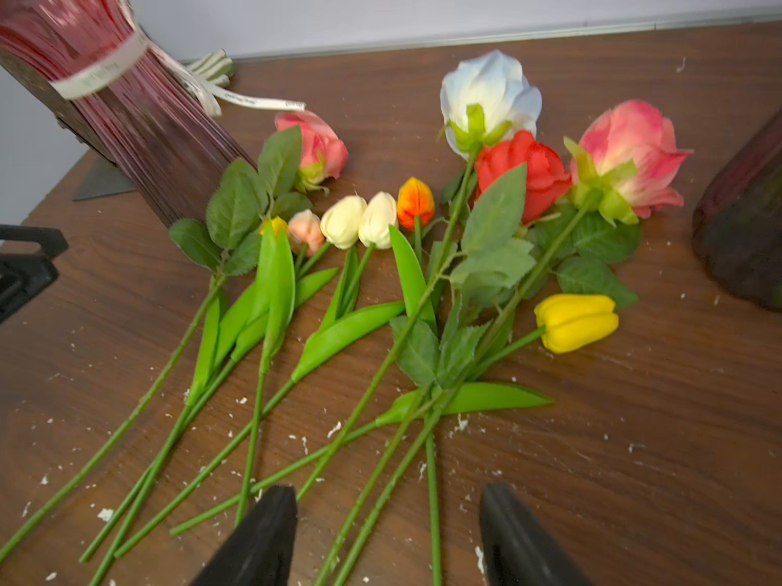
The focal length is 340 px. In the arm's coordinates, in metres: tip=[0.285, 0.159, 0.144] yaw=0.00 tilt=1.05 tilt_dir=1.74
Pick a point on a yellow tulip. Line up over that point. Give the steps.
Yellow tulip: pixel (577, 318)
Spot straight below the gripper: (435, 526)
Gap right in the picture ≈ 0.097 m
Gap up in the picture ≈ 0.100 m
Picture right, in the arm's axes = (cos(yaw), sin(yaw)) = (cos(0.00), sin(0.00)) = (1.000, 0.000)
Picture up, in the arm's axes = (-sin(yaw), cos(yaw)) = (0.000, 1.000)
Move = gap right × picture right + gap up × picture up = 0.097 × (1.000, 0.000) + 0.100 × (0.000, 1.000) = (0.097, 0.100) m
New position = tip + move = (0.285, 0.159) + (0.097, 0.100) = (0.382, 0.259) m
Distance to move = √(0.097² + 0.100²) = 0.139 m
Lined up to begin with (within 0.02 m)? 0.139 ≥ 0.02, so no
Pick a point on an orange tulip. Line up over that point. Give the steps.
Orange tulip: pixel (416, 203)
Spot straight below the gripper: (435, 526)
Gap right in the picture ≈ 0.007 m (measured parallel to the ground, though from here the point appears left of the landing spot)
Gap up in the picture ≈ 0.214 m
Picture right, in the arm's axes = (cos(yaw), sin(yaw)) = (cos(0.00), sin(0.00)) = (1.000, 0.000)
Picture up, in the arm's axes = (-sin(yaw), cos(yaw)) = (0.000, 1.000)
Move = gap right × picture right + gap up × picture up = 0.007 × (1.000, 0.000) + 0.214 × (0.000, 1.000) = (0.007, 0.214) m
New position = tip + move = (0.285, 0.159) + (0.007, 0.214) = (0.292, 0.373) m
Distance to move = √(0.007² + 0.214²) = 0.214 m
Lined up to begin with (within 0.02 m)? 0.214 ≥ 0.02, so no
